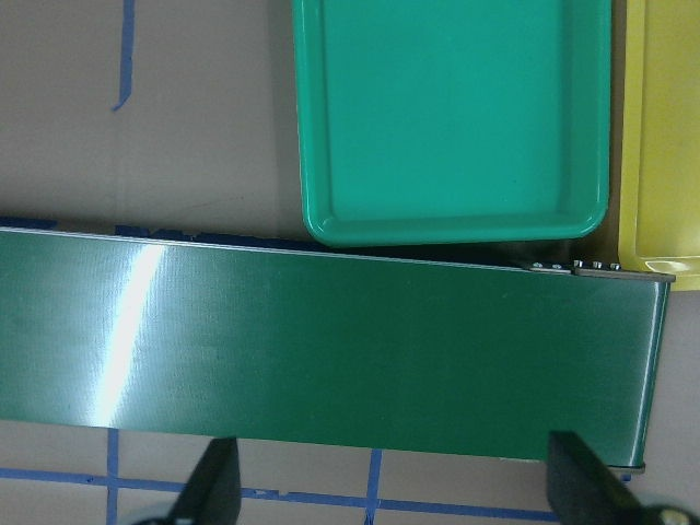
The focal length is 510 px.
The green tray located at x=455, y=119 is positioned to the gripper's right.
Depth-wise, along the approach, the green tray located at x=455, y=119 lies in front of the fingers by 0.289m.
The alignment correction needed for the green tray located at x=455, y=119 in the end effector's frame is 0.075m to the right and 0.148m up.
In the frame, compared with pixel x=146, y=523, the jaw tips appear higher.
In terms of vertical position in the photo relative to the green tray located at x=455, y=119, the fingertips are further down.
